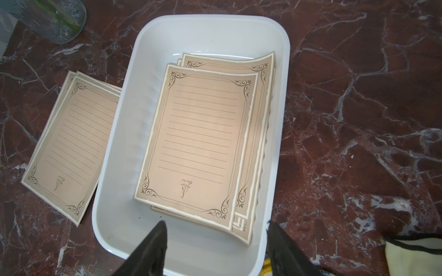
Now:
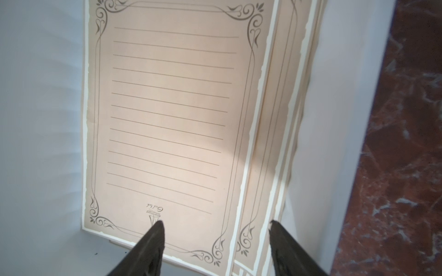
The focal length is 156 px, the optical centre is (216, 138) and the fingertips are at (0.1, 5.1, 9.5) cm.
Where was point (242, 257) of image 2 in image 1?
[239, 209]
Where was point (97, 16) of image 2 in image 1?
[170, 79]
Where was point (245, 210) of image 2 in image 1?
[242, 178]
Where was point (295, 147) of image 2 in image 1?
[266, 141]
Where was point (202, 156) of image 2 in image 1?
[218, 149]
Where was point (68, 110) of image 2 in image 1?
[145, 122]
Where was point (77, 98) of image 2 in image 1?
[151, 116]
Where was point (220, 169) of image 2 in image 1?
[228, 156]
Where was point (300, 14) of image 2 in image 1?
[265, 86]
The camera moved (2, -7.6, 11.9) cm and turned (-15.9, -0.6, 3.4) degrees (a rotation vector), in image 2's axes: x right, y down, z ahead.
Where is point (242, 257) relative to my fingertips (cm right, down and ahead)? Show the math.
Same point in image 1: (239, 209)
Lens distortion: small
Corrected for the turn = (239, 209) rotated by (15.9, 0.6, -3.4) degrees = (241, 160)
Disparity in y = 160 - 257 = -97 px
Pixels from centre = 160 - 138 = 22 px
Depth = (focal length · move down - pixels from centre · move ahead) / disparity = (156 · (-7.6) - 22 · 11.9) / (-97) = (-1185.6 - 261.8) / (-97) = -1447.4 / (-97) = 14.9 cm
Right of the camera ≈ 2.5 cm
Down from the camera ≈ 10.6 cm
From the fingertips = (right, down, depth) - fingertips = (2.5, 10.6, 14.9) - (0.1, 5.1, 9.5) = (2.4, 5.5, 5.4) cm
Is that point where the fingertips would close? no
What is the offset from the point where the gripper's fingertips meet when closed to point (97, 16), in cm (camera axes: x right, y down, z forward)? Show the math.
Same point in image 1: (170, 79)
Lens distortion: small
Corrected for the turn = (170, 79) rotated by (15.9, 0.6, -3.4) degrees = (159, 26)
Disparity in x = 159 - 97 = 62 px
Pixels from centre = 159 - 216 = -57 px
Depth = (focal length · move right - pixels from centre · move ahead) / disparity = (156 · 2 - (-57) · 11.9) / 62 = (312 - (-678.3)) / 62 = 990.3 / 62 = 16.0 cm
Right of the camera ≈ -12.2 cm
Down from the camera ≈ -11.8 cm
From the fingertips = (right, down, depth) - fingertips = (-12.2, -11.8, 16.0) - (0.1, 5.1, 9.5) = (-12.3, -16.9, 6.5) cm
Is that point where the fingertips would close? no
